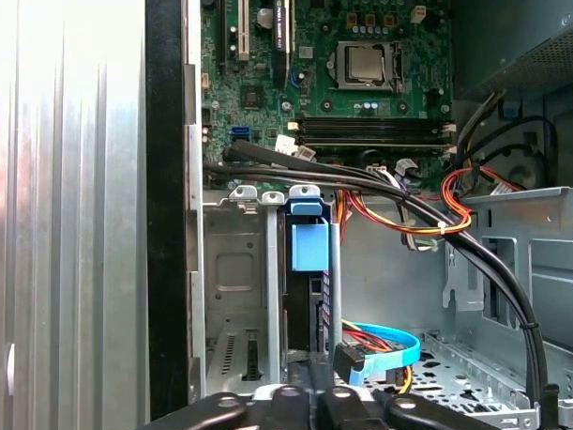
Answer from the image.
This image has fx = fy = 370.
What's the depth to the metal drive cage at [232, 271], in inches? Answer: The depth is 14.0 in.
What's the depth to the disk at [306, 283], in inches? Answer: The depth is 8.3 in.
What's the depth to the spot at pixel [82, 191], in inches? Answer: The depth is 13.7 in.
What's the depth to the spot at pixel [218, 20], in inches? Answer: The depth is 13.6 in.
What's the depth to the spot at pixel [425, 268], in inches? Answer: The depth is 14.8 in.
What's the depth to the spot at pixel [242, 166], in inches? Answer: The depth is 11.4 in.
